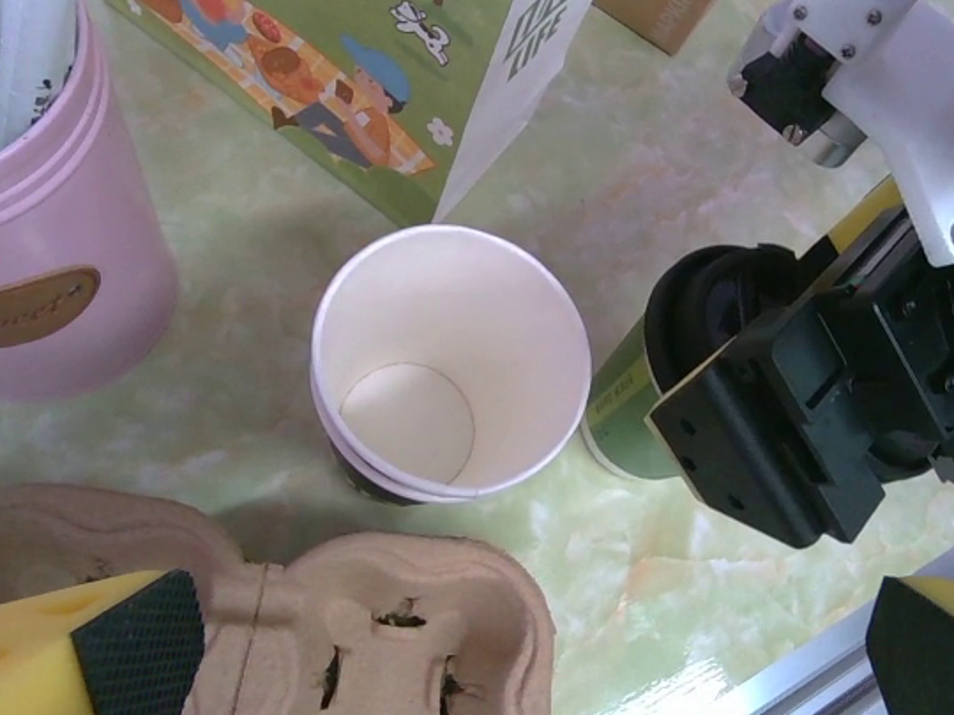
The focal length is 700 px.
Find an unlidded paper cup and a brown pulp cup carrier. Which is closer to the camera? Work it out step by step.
Unlidded paper cup: pixel (451, 359), depth ≈ 30.7 cm
Brown pulp cup carrier: pixel (393, 654), depth ≈ 27.6 cm
Comparison: 27.6 < 30.7
Closer to the camera: brown pulp cup carrier
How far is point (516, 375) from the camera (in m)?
0.271
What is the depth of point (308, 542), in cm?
30.0
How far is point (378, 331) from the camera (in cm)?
27.4
